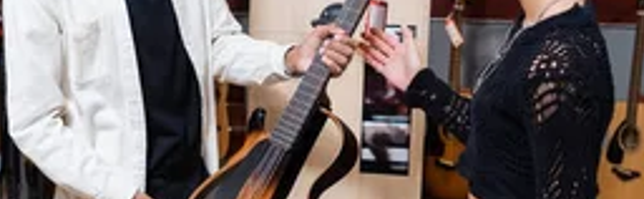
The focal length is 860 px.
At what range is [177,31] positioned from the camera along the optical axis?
160 cm

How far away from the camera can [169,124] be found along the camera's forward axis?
5.19ft

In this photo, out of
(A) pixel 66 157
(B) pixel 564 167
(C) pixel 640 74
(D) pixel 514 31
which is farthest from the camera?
(C) pixel 640 74

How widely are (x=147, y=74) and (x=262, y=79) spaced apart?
268 millimetres

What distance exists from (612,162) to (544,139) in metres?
1.92

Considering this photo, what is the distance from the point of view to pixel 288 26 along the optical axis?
2074mm

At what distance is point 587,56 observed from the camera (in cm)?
104

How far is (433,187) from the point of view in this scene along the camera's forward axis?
2.97 metres

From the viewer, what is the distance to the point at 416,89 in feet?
4.90

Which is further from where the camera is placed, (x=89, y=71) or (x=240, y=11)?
(x=240, y=11)

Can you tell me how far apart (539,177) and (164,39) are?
31.5 inches

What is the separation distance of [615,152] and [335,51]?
1552 millimetres

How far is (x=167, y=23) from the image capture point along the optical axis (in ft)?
5.18

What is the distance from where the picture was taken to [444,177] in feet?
9.66

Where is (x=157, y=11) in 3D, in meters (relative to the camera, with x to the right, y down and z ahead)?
(-0.31, -0.16, 1.57)

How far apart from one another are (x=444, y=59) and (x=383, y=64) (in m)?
1.56

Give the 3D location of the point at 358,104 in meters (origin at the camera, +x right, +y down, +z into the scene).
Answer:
(0.09, 0.01, 2.09)

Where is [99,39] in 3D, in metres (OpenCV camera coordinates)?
(-0.39, -0.11, 1.49)

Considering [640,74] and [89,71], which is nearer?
[89,71]

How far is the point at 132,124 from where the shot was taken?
151 cm

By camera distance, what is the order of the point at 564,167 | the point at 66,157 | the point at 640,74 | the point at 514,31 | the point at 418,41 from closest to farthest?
1. the point at 564,167
2. the point at 514,31
3. the point at 66,157
4. the point at 418,41
5. the point at 640,74

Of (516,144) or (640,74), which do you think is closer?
(516,144)

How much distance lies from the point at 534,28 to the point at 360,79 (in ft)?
3.31
